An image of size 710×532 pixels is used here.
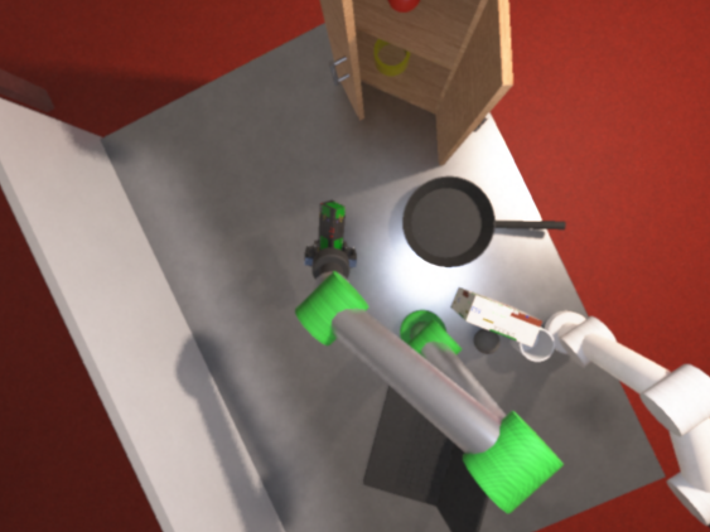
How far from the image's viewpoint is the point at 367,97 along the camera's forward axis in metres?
1.194

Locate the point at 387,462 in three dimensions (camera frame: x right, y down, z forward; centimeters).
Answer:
(8.9, 53.1, 123.1)

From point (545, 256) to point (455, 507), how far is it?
68.1 centimetres

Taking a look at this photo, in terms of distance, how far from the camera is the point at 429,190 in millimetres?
1188

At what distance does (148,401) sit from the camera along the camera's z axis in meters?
0.944

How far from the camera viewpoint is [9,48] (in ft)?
6.243

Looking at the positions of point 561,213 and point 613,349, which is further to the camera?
point 561,213

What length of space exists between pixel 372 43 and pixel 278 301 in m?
0.742

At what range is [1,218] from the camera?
1944 mm

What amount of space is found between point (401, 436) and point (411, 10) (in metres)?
1.032

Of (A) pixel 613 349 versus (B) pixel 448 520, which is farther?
(B) pixel 448 520

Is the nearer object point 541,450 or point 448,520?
point 541,450

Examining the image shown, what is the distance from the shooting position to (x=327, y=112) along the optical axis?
120.1 cm

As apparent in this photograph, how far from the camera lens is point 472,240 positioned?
119.6 cm

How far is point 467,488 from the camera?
1.112m

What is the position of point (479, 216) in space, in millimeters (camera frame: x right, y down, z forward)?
(334, -135, 1191)

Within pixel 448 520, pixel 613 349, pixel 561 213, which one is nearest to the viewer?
pixel 613 349

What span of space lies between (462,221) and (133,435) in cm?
90.5

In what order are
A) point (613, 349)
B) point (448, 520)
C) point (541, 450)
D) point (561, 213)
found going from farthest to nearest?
point (561, 213), point (448, 520), point (613, 349), point (541, 450)

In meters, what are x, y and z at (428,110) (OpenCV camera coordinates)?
(0.196, -0.418, 1.183)

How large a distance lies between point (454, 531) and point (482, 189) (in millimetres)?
854

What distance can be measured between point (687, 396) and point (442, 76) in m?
0.887

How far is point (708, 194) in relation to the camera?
70.44 inches
